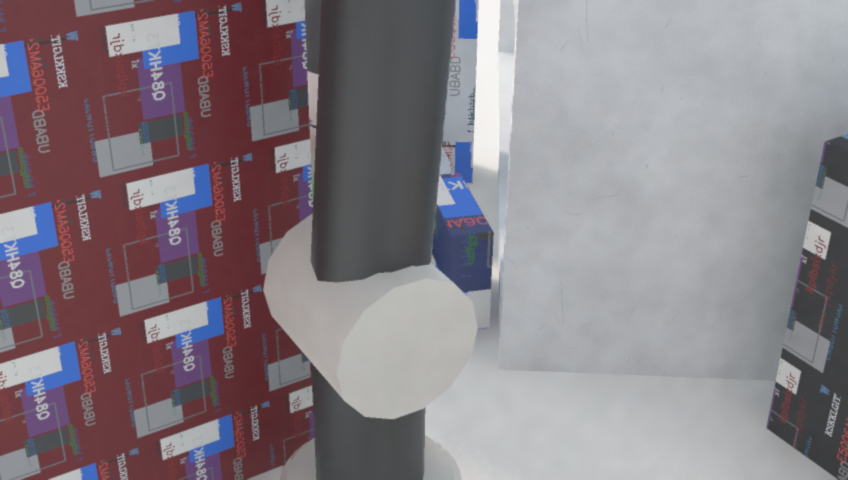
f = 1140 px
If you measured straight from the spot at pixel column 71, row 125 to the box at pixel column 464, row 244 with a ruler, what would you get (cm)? 28 centimetres.
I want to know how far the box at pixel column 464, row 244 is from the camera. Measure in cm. 68 centimetres.
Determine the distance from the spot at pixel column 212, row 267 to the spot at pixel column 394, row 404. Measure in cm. 11 centimetres.
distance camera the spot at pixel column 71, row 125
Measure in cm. 46 centimetres.
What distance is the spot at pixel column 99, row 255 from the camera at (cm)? 49 centimetres.
